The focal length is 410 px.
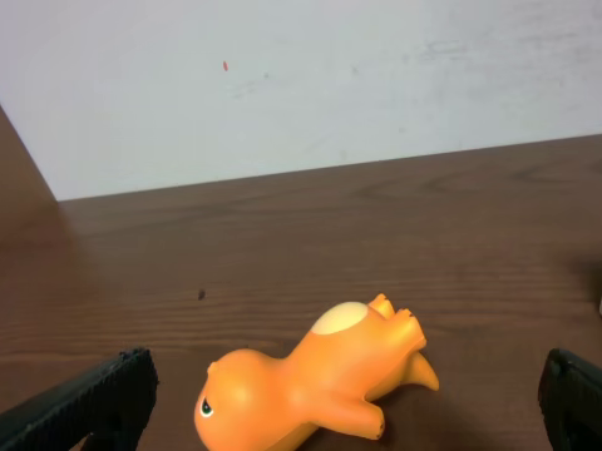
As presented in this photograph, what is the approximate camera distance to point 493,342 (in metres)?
0.284

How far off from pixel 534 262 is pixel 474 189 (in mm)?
149

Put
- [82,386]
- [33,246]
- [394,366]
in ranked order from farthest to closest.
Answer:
1. [33,246]
2. [394,366]
3. [82,386]

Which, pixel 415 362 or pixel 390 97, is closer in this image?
pixel 415 362

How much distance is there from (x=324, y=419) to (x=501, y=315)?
17.2cm

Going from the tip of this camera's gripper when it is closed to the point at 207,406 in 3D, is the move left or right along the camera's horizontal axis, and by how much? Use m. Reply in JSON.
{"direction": "left", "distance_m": 0.059}

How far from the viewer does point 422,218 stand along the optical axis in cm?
44.3

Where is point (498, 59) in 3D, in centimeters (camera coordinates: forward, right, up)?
(49.1, 25.0, 21.0)

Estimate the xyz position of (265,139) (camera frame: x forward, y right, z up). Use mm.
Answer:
(599, -50, 124)

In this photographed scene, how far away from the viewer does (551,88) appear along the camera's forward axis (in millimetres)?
499

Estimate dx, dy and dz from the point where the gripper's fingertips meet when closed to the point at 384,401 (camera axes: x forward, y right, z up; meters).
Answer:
(0.170, 0.047, -0.083)

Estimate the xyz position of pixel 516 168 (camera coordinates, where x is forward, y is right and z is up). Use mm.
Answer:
(491, 273, 72)

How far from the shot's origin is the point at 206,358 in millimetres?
336

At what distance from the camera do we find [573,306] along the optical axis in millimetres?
294

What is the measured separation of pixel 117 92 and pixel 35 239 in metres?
0.235

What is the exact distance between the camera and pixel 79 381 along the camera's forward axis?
0.260 ft

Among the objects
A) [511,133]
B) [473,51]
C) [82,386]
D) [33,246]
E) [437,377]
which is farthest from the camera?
[33,246]

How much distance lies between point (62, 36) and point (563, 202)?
656 millimetres

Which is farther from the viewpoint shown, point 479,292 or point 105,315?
point 105,315

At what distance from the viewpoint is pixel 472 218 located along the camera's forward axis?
0.422 meters

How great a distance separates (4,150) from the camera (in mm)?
636

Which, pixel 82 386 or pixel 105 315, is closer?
pixel 82 386

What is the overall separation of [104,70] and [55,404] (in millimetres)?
608

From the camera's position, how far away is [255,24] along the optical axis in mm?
518

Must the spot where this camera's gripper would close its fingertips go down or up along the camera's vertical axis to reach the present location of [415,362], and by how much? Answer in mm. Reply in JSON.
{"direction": "down", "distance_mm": 50}

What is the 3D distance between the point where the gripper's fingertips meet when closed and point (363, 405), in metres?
0.133

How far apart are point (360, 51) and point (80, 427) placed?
519mm
